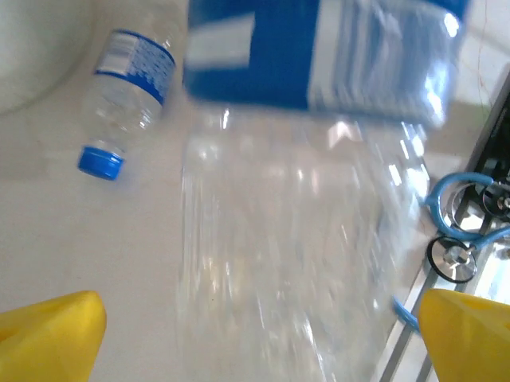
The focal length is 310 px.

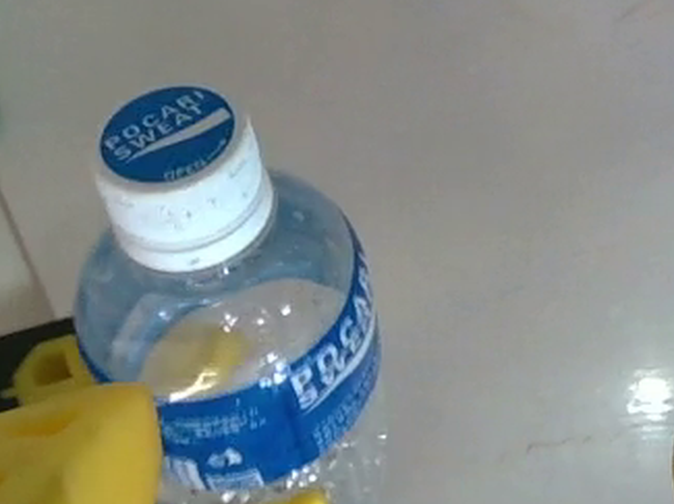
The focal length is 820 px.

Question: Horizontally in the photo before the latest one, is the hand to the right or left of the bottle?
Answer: right

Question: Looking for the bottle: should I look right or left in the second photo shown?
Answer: left

